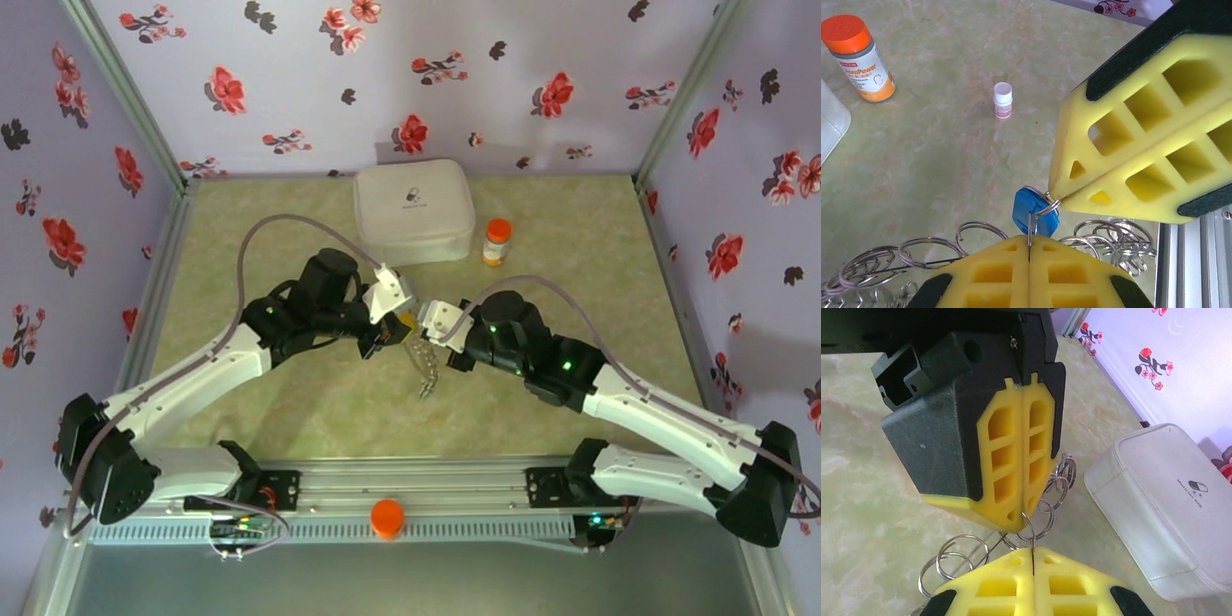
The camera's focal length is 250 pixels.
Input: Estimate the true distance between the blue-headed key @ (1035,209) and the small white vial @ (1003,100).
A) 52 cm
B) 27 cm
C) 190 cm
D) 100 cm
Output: B) 27 cm
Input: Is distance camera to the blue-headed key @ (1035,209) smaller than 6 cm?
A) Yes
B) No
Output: B) No
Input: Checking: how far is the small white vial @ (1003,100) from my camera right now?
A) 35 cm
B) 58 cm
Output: A) 35 cm
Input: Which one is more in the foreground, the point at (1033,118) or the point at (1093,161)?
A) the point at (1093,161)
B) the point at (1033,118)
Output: A) the point at (1093,161)
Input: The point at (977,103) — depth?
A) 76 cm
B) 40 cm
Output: B) 40 cm
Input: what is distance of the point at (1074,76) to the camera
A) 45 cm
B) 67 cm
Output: A) 45 cm
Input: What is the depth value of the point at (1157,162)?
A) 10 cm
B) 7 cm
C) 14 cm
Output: B) 7 cm
